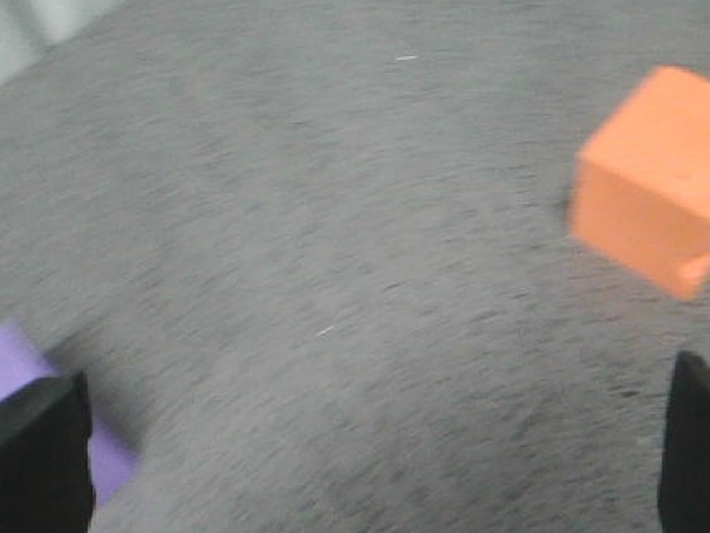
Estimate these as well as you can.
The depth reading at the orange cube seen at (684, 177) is 31.2 cm.
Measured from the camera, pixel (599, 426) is 33.2 cm away.
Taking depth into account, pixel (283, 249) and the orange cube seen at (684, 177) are 19.3 cm apart.
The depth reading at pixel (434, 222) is 40.2 cm.
